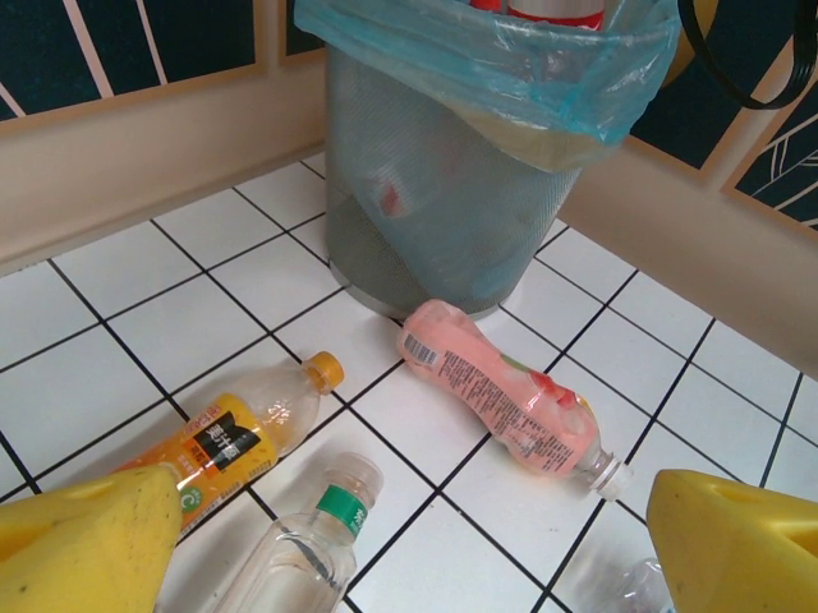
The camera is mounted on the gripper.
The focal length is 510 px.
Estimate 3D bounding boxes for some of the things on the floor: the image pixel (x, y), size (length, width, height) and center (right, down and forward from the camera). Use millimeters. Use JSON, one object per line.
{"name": "pink plastic bottle", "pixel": [543, 424], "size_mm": [200, 51, 68], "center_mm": [75, 82, 402]}

